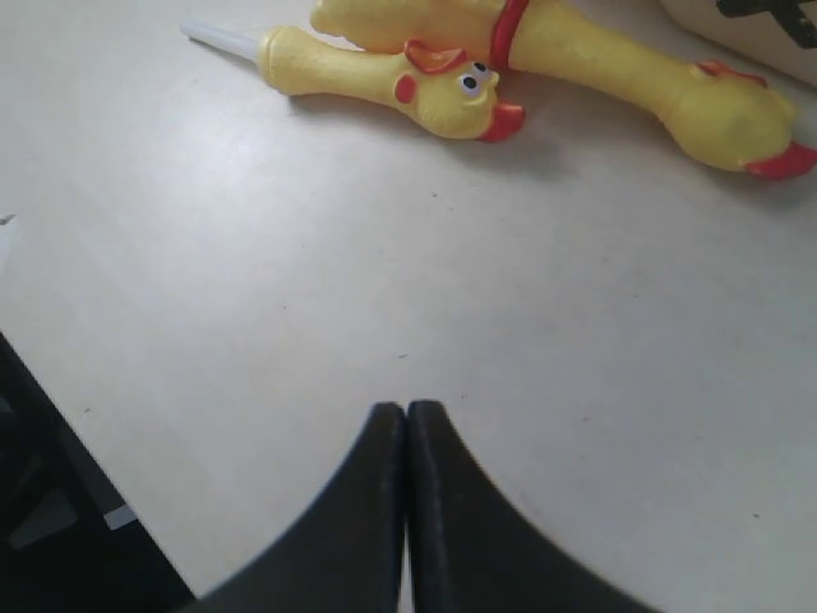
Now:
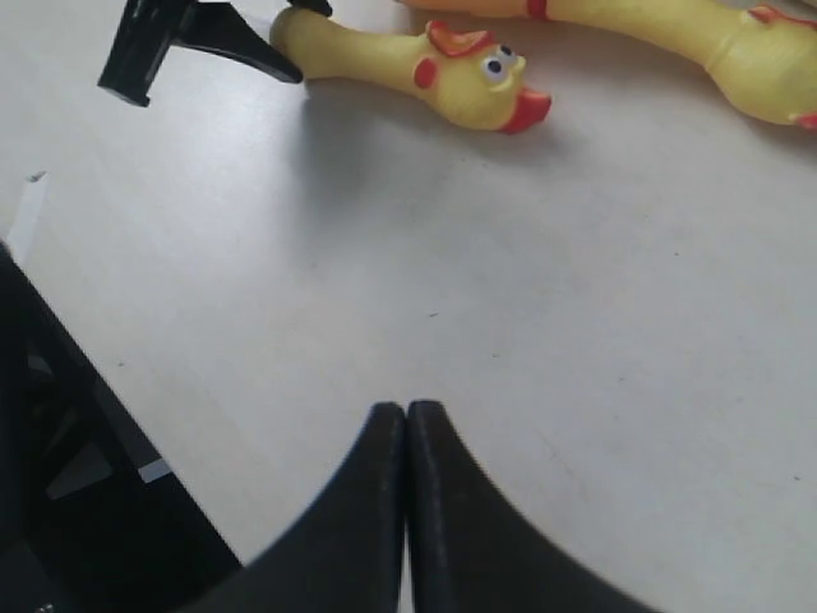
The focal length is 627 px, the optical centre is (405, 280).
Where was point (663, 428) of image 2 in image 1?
[628, 466]
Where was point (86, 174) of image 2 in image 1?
[56, 216]
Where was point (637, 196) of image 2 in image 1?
[598, 238]
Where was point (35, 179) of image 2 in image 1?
[4, 222]
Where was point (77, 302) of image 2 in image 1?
[43, 344]
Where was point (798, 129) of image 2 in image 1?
[747, 175]
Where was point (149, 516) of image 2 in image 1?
[114, 565]
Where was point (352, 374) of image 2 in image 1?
[322, 416]
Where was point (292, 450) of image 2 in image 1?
[261, 494]
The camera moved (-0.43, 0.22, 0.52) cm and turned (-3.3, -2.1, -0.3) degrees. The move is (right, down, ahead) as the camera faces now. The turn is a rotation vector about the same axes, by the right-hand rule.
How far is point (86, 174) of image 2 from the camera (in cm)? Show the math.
Same point in image 1: (56, 216)
Lens distortion: small
Corrected for the turn = (56, 216) rotated by (3.3, 2.1, 0.3) degrees = (83, 179)
Disparity in y = 179 - 174 = 5 px, too small to triangulate
Depth ~ 43.3 cm
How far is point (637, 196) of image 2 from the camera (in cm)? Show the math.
Same point in image 1: (598, 238)
Lens distortion: small
Corrected for the turn = (598, 238) rotated by (3.3, 2.1, 0.3) degrees = (625, 202)
Disparity in x = 625 - 637 = -12 px
Pixels from centre = 625 - 405 = 220 px
Depth = (focal length * move right - pixels from centre * move ahead) / disparity = (627 * (-0.43) - 220 * 0.52) / (-12) = (-269.61 - 114.4) / (-12) = -384.01 / (-12) = 32.0 cm
